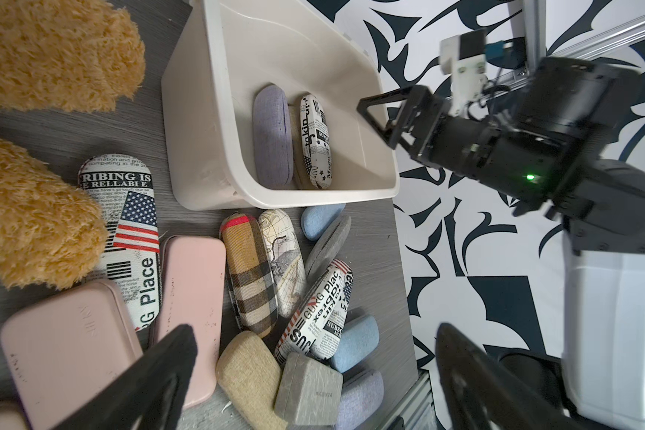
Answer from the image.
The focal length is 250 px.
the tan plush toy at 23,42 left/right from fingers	Left by 16.7 centimetres
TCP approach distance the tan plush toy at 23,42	10.6 centimetres
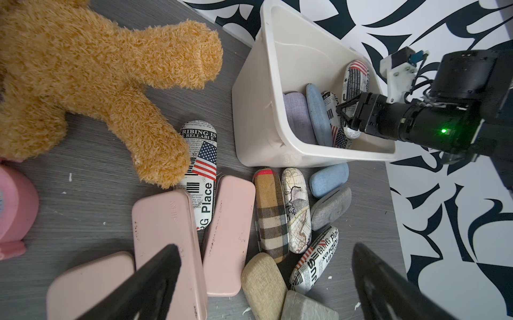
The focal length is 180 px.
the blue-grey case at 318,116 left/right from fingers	Right by 12.0 centimetres
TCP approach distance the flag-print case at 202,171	17.2 centimetres
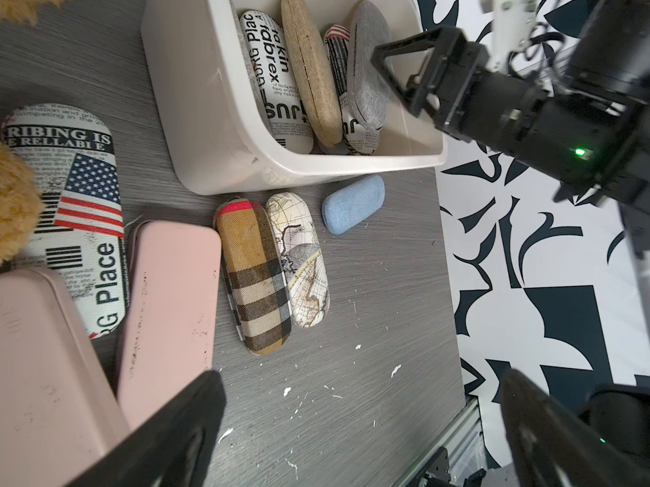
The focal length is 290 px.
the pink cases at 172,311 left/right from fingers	Left by 15.4 centimetres
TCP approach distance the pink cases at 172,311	12.3 centimetres
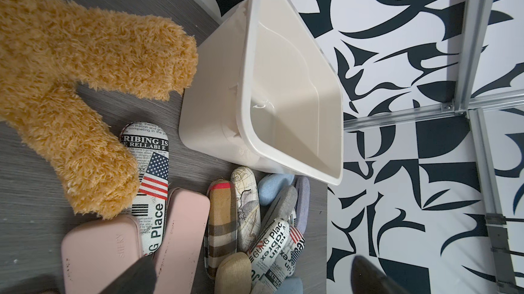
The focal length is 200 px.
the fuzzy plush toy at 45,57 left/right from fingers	Left by 16.7 centimetres
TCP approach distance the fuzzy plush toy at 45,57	12.0 centimetres
